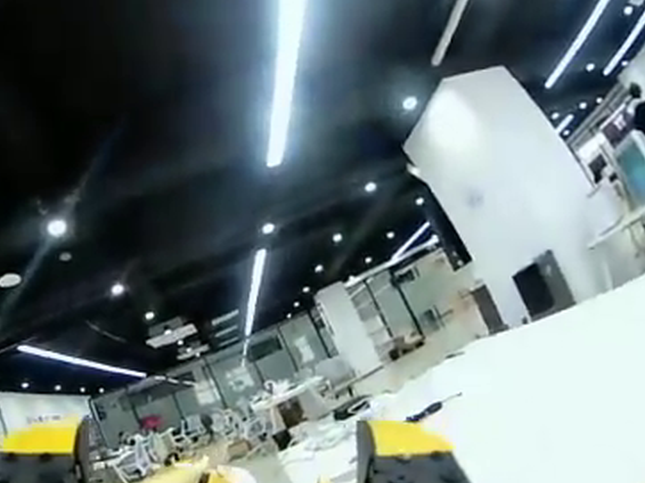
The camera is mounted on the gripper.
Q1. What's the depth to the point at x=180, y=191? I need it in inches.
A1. ~108.9 in

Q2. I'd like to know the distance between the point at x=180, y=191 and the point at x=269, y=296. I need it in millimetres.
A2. ~2348 mm

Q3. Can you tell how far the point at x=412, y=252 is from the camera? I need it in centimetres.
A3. ~543.5 cm

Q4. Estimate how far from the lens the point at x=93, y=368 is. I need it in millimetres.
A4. ~4001 mm

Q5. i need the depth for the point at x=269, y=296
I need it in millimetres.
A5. ~4786 mm

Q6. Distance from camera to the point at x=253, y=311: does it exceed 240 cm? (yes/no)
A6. yes

